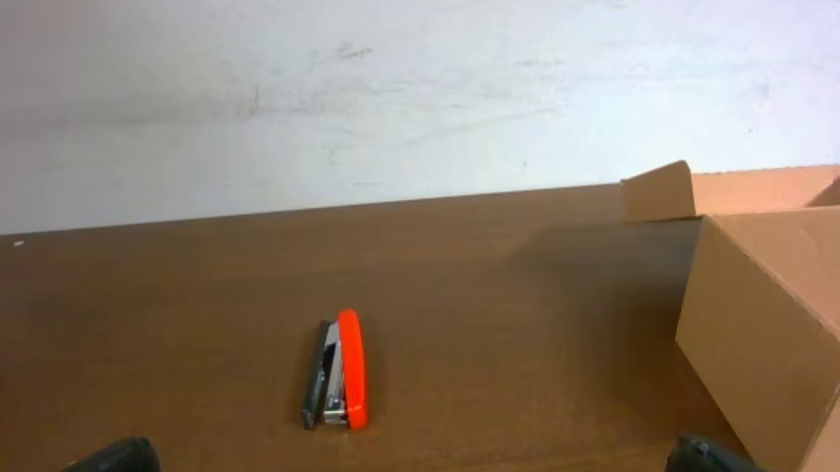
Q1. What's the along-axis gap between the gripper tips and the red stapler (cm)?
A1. ~19.8cm.

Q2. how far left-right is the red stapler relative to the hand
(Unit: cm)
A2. Left by 5.1cm.

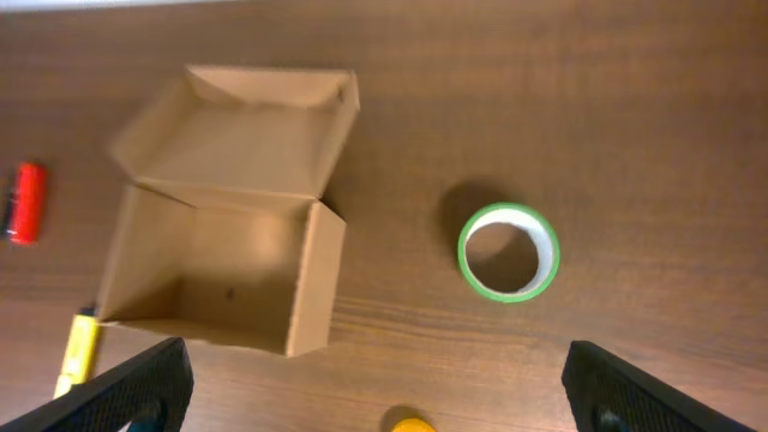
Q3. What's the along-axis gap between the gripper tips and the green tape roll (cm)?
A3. ~26.8cm.

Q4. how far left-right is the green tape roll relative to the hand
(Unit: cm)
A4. Right by 12.3cm.

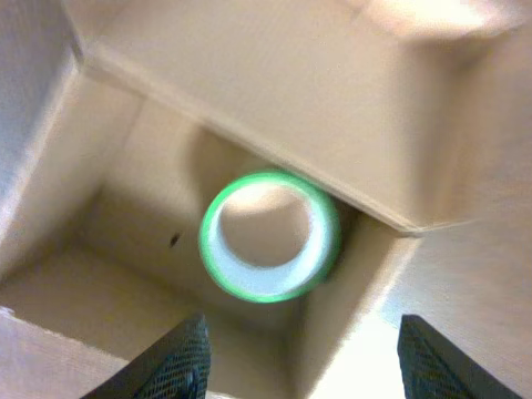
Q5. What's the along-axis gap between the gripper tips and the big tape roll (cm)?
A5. ~19.2cm.

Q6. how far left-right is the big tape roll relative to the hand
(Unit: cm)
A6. Left by 3.3cm.

